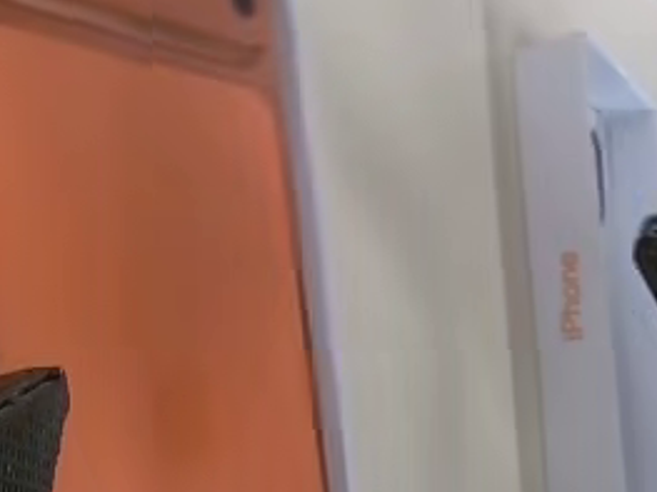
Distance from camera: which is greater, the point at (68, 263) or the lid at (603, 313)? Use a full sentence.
Looking at the point at (68, 263) and the lid at (603, 313), the one further back is the lid at (603, 313).

